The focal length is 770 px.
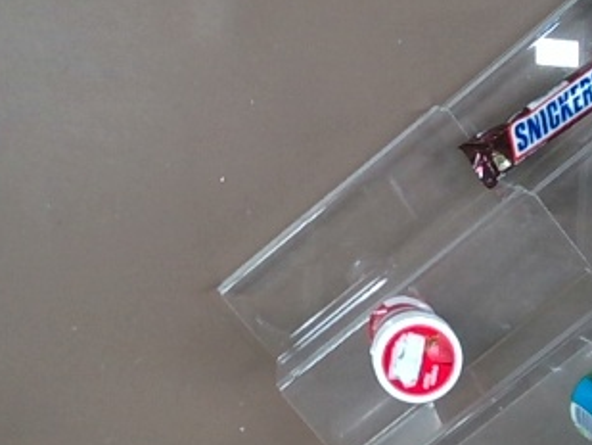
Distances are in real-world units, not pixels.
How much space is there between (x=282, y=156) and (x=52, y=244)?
0.20 meters

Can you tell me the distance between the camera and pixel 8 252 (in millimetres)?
622

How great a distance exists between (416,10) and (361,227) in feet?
0.57

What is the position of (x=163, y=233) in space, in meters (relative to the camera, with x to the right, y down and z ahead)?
(-0.107, 0.009, 0.614)

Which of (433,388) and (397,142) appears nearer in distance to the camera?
(433,388)

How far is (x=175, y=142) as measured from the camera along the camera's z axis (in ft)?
1.99

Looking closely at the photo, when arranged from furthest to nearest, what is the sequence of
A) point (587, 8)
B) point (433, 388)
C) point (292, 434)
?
point (292, 434) > point (587, 8) > point (433, 388)

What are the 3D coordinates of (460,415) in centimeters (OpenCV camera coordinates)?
(12.0, 14.1, 55.0)

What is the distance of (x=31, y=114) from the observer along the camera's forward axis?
2.002ft

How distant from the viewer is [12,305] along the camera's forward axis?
0.63 metres

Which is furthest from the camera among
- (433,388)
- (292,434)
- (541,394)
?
(292,434)

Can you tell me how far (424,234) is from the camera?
60.1 cm

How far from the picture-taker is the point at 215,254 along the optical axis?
614 mm

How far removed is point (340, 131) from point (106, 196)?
0.638 feet

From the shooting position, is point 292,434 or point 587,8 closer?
point 587,8

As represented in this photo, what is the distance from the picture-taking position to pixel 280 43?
0.59 m

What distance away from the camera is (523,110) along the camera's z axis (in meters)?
0.52

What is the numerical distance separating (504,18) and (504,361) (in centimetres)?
26.7

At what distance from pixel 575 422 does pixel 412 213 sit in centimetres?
20.7

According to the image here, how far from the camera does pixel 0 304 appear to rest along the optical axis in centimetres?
62.6

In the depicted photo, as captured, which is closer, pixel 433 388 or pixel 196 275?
pixel 433 388

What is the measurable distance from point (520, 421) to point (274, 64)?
0.32 m

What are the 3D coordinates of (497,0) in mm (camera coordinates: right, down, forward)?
(153, -169, 586)
